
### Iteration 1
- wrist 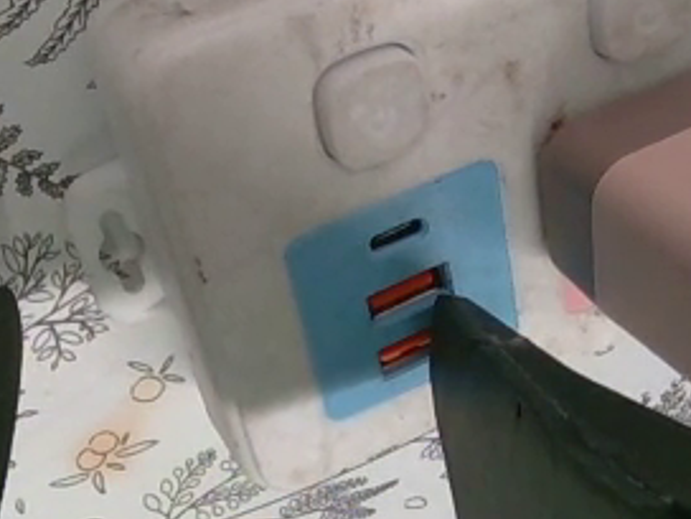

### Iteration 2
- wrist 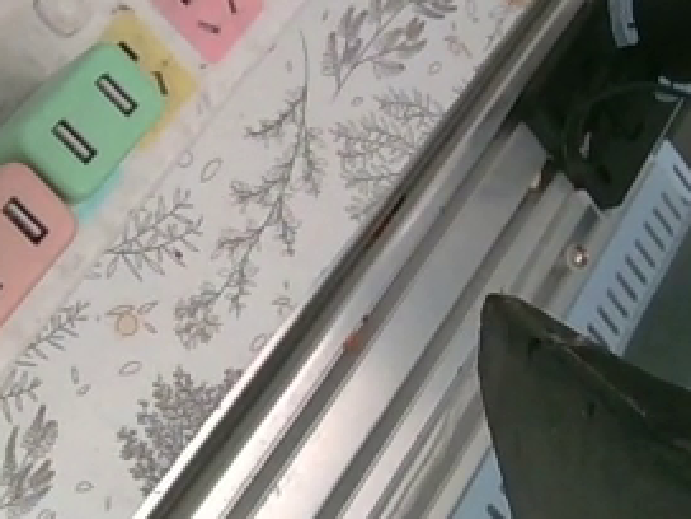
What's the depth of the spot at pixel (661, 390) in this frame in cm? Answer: That's 10.8 centimeters.
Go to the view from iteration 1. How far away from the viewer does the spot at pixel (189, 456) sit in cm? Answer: 18.6 centimeters from the camera.
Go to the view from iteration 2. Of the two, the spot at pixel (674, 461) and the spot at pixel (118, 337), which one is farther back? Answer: The spot at pixel (118, 337) sits farther back.
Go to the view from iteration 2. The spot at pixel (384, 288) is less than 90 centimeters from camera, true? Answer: yes
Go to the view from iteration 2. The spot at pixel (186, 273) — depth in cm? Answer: Maybe 34.2 centimeters.
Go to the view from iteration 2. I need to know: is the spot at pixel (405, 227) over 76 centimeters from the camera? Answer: no
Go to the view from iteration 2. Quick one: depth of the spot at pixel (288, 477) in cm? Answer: About 36.0 centimeters.
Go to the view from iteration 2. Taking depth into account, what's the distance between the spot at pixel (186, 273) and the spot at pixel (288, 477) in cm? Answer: Estimated: 8.2 centimeters.
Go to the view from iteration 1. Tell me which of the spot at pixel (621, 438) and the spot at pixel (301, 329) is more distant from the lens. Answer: the spot at pixel (301, 329)
